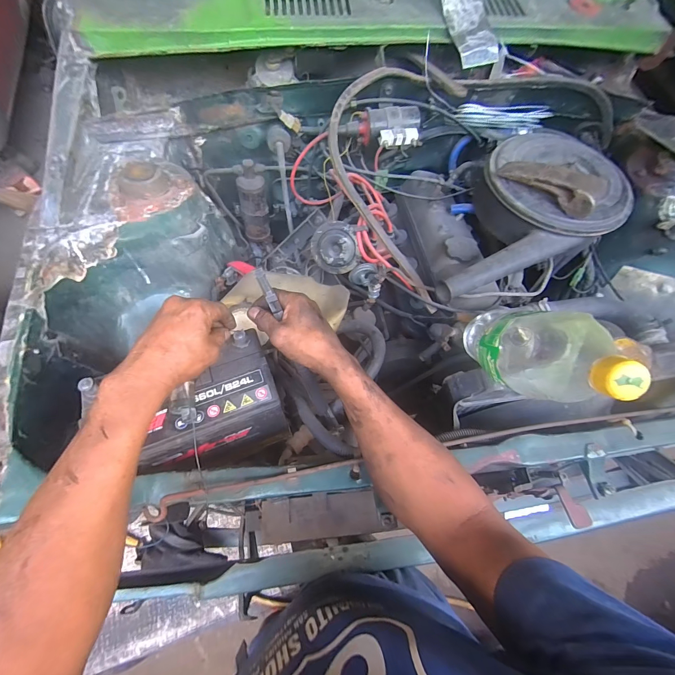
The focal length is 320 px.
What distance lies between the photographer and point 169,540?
0.584 m

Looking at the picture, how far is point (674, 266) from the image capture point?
65.0cm

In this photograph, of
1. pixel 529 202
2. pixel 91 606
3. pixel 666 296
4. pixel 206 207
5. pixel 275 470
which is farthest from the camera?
pixel 666 296

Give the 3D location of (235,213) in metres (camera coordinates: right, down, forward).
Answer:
(-0.244, -0.298, 0.773)

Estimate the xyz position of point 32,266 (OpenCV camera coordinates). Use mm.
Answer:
(-415, -96, 440)

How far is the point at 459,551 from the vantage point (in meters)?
0.305

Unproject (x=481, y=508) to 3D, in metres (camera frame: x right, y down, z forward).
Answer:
(0.145, 0.172, 0.325)

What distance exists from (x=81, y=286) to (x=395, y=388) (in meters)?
0.608

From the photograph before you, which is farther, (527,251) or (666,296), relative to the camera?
(666,296)

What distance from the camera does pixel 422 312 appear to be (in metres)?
0.632

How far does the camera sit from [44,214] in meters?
0.474

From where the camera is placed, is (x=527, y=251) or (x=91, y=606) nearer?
(x=91, y=606)

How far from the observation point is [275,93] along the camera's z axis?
0.604 metres

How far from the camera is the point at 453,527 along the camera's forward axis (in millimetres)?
323

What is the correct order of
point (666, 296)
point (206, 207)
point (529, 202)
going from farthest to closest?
1. point (666, 296)
2. point (206, 207)
3. point (529, 202)

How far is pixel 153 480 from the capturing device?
38.7 centimetres

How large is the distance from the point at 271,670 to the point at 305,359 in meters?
0.290

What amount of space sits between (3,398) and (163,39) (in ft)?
2.135

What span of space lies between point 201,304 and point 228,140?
49.9 cm

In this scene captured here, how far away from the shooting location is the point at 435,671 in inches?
8.45

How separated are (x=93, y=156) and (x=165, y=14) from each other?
0.984ft

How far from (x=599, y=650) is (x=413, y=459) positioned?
0.180 metres
